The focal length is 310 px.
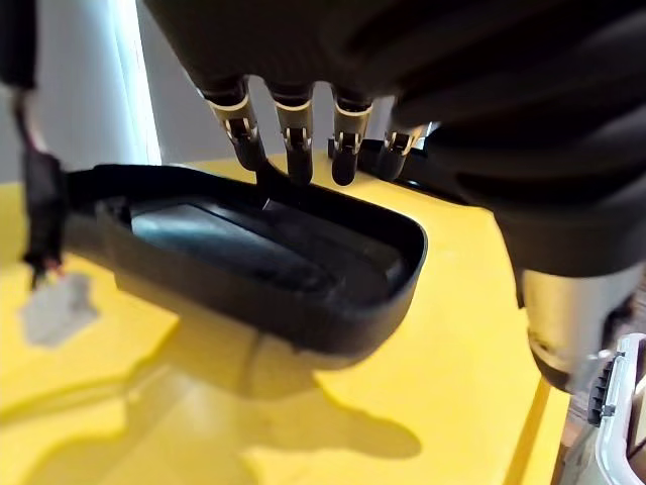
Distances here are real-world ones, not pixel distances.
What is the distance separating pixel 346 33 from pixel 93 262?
0.700 ft

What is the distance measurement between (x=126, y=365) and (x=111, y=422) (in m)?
0.030

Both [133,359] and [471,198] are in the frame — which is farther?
[133,359]

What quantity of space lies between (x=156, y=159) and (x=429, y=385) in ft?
2.402

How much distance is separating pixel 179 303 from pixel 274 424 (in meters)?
0.099

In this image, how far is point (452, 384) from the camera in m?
0.160

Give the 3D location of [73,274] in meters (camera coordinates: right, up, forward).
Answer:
(-0.151, -0.008, 0.186)

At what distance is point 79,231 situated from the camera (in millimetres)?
198

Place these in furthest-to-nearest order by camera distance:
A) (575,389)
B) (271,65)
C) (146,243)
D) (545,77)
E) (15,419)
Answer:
(146,243) → (15,419) → (575,389) → (271,65) → (545,77)

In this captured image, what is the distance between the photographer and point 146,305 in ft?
0.611

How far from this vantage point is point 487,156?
0.216 feet

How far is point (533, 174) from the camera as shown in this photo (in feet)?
0.204

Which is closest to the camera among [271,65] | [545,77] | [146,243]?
[545,77]

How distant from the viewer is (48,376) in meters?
0.143

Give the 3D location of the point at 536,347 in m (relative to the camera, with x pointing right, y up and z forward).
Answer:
(0.064, -0.026, 0.098)

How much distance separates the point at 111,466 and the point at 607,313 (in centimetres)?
16.5

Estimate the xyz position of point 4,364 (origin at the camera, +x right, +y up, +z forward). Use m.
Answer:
(-0.152, -0.048, 0.146)

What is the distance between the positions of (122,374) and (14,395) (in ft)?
0.136

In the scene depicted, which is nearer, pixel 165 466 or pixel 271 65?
pixel 271 65

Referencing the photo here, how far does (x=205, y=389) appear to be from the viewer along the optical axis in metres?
0.144

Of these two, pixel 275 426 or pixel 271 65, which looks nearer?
pixel 271 65

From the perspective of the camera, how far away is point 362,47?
61mm

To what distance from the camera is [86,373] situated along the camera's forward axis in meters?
0.146
